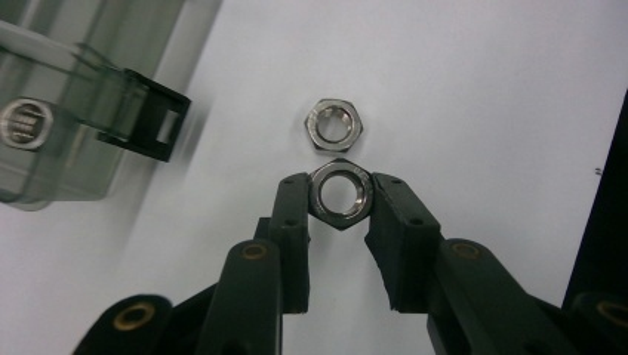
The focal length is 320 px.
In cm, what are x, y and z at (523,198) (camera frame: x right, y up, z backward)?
(9.0, -0.9, -13.7)

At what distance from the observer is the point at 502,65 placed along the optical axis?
5.56 inches

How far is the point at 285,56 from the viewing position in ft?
0.457

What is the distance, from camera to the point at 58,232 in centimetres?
13.3

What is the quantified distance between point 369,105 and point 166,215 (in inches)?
3.83

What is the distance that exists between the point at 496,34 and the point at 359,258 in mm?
116

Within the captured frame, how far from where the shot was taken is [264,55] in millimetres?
139

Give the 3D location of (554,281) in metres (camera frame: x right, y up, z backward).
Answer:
(0.101, -0.044, -0.134)

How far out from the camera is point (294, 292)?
69mm

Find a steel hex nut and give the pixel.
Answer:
(341,221)

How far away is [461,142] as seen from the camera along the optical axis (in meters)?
0.138

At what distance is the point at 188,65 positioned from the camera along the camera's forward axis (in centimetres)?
13.8

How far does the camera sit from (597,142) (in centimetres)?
14.0

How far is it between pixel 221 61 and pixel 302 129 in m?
0.046

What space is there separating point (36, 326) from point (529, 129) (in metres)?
0.222
